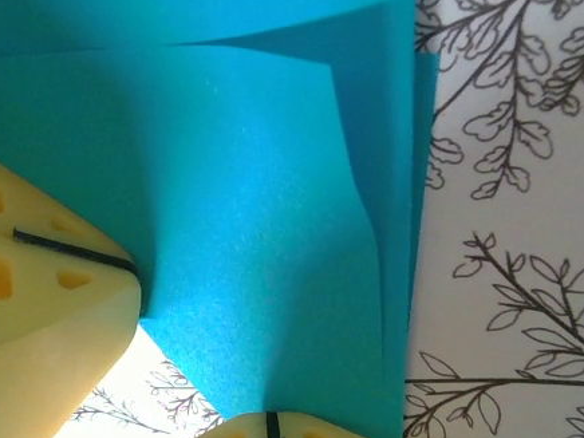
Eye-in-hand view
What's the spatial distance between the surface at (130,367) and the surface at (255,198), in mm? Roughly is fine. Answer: 52 millimeters
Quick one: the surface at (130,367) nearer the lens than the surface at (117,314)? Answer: no
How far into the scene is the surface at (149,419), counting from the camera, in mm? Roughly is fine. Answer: 107 millimeters
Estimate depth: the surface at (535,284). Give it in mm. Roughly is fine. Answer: 65 millimeters
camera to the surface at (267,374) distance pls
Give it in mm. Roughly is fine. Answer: 85 millimeters
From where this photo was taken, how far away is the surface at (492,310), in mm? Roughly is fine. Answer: 69 millimeters
